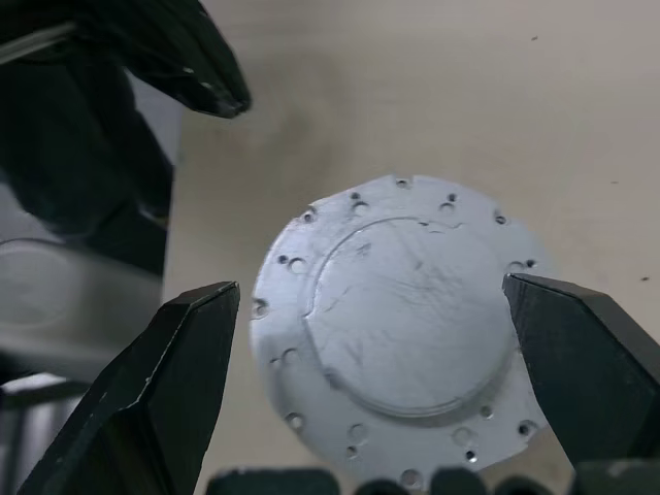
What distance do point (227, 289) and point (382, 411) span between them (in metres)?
0.048

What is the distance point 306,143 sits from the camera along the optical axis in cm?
20.1

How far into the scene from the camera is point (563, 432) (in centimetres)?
7.7

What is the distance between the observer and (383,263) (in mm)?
106

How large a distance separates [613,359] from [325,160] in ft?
0.495

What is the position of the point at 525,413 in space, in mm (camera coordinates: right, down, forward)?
(48, 40, 94)

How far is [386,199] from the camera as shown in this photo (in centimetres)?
11.0

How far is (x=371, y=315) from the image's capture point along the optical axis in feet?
0.355

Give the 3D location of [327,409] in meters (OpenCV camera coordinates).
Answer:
(0.001, 0.041, 0.100)

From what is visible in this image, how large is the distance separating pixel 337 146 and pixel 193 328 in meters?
0.144

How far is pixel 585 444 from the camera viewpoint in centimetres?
7.2

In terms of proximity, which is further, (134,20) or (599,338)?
(134,20)

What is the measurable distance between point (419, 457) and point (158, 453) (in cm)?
6.0

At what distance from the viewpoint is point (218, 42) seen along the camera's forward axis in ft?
0.442

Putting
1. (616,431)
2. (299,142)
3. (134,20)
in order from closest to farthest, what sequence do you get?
(616,431) < (134,20) < (299,142)

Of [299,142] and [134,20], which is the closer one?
[134,20]

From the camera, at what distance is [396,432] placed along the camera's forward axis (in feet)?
0.318

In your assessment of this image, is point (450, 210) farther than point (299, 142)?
No

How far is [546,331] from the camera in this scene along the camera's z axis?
0.084 meters

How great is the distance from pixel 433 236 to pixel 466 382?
0.038 meters

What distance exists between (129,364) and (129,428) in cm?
1.0

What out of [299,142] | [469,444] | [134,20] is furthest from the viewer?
[299,142]

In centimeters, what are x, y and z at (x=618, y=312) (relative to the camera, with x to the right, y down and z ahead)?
(5.4, 1.2, 7.3)
